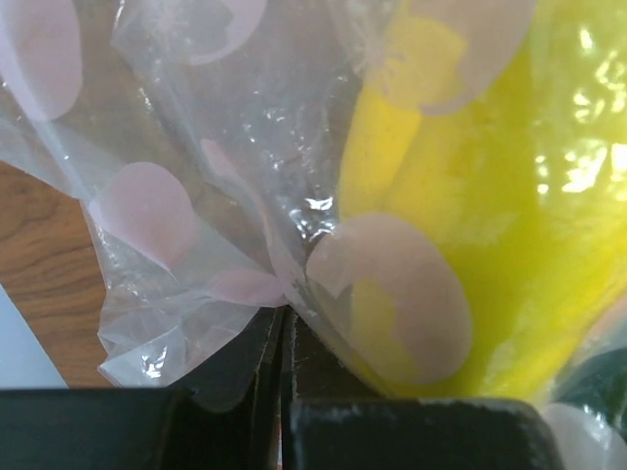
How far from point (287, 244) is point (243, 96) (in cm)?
4.8

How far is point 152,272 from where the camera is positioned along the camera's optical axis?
0.533 ft

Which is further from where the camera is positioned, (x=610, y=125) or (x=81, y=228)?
(x=81, y=228)

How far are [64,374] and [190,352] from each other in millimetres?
115

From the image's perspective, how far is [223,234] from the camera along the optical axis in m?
0.143

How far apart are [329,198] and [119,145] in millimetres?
77

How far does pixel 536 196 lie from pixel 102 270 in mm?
161

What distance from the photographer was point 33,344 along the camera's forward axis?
0.723 feet

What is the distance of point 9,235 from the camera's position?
18.5cm

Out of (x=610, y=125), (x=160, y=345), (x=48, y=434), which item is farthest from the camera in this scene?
(x=160, y=345)

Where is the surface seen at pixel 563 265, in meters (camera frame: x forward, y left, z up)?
(0.095, -0.056, -0.007)

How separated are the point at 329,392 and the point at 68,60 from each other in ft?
0.442

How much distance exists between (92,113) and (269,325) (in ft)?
0.314

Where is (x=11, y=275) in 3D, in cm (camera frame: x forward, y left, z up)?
(19.8, 14.3, -1.9)

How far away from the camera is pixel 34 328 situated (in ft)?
0.702

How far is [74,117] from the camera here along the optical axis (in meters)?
0.144

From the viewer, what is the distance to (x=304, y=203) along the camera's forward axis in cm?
13.1

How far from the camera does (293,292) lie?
0.442 ft

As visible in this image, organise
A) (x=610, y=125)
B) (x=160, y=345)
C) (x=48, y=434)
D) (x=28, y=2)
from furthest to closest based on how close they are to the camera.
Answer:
(x=160, y=345), (x=28, y=2), (x=610, y=125), (x=48, y=434)

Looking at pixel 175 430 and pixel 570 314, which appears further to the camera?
pixel 570 314

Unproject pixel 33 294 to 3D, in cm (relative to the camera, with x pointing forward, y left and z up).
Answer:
(20.1, 13.4, -2.8)

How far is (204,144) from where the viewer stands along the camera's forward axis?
0.138 metres

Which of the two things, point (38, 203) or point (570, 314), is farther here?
point (38, 203)
